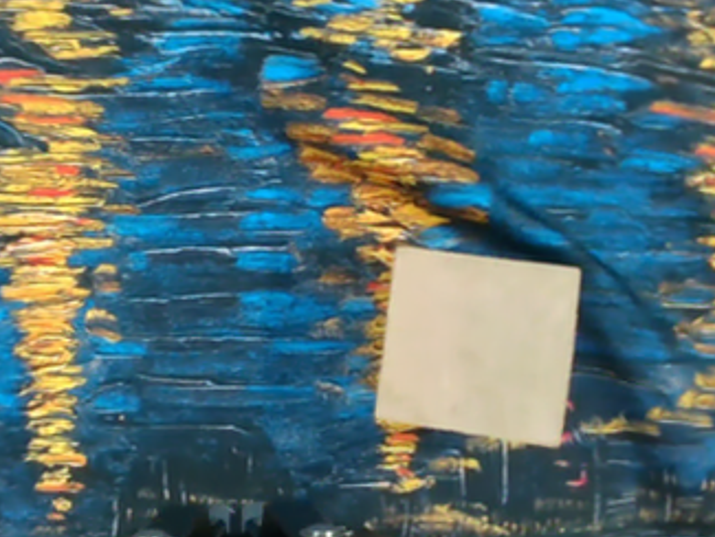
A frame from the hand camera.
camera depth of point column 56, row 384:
39.9 cm.
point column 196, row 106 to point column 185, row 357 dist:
10.2 cm.
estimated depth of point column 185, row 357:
39.7 cm.
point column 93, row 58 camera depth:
39.9 cm.
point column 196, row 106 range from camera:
39.7 cm.
